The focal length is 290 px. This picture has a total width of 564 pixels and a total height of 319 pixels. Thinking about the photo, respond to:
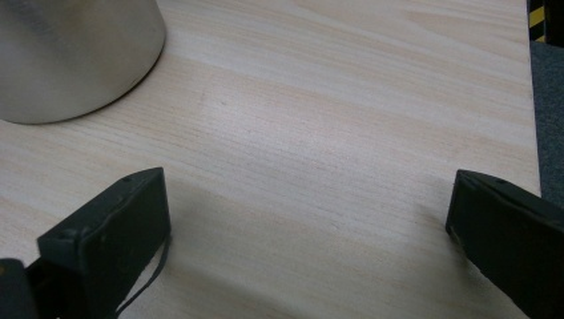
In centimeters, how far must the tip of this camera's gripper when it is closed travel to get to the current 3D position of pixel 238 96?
4.5

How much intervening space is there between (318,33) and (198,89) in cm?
6.5

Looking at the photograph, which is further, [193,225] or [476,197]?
[193,225]

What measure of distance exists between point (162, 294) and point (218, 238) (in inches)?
0.91

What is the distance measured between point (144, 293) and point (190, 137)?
0.06m

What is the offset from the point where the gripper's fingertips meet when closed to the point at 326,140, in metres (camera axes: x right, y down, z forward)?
(0.009, -0.014, 0.002)

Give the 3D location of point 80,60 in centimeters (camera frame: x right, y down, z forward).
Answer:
(-6.9, -3.4, 9.9)

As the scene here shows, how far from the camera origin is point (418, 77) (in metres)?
0.13

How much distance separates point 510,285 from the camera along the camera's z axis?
0.220 ft

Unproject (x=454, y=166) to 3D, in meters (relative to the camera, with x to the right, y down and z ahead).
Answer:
(0.066, 0.003, 0.109)

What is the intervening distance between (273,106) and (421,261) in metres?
0.08

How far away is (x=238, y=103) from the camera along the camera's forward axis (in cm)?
12.3

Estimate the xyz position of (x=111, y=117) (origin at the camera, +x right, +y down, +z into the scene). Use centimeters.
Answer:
(-7.1, -1.7, 11.9)

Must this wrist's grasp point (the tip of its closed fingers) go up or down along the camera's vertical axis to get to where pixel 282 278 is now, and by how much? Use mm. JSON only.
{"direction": "down", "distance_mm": 31}

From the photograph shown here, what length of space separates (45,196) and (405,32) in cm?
17.0

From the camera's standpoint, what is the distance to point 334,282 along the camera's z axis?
3.57 inches

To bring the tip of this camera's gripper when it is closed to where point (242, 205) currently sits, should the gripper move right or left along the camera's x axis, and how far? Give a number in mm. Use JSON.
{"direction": "left", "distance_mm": 23}

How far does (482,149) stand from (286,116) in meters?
0.08

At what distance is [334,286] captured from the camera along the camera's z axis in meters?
0.09

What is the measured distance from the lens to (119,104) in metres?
0.12

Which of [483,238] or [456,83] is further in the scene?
[456,83]

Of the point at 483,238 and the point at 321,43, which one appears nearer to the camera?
the point at 483,238

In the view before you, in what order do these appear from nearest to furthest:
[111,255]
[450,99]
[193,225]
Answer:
1. [111,255]
2. [193,225]
3. [450,99]

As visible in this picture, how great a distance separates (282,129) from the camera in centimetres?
11.7

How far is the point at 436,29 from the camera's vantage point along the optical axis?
14.4cm

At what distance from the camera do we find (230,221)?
10.0cm

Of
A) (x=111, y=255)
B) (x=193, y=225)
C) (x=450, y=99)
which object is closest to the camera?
(x=111, y=255)
